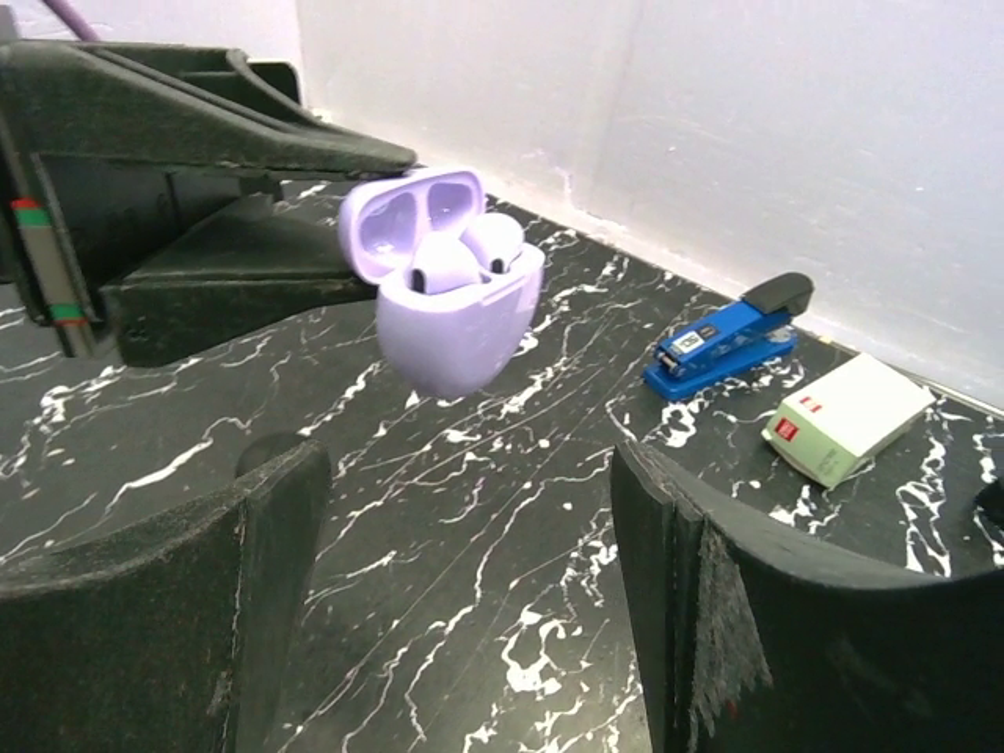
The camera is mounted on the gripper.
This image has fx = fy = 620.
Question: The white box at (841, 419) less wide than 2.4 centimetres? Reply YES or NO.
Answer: NO

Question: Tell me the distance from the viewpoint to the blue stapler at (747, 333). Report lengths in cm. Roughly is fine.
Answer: Somewhere near 45 centimetres.

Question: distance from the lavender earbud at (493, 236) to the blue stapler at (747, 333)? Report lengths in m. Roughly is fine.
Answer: It comes to 0.36 metres.

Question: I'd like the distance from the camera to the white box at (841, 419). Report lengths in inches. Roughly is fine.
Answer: Close to 15 inches.

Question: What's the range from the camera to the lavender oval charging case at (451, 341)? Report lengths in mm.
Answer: Around 129 millimetres.

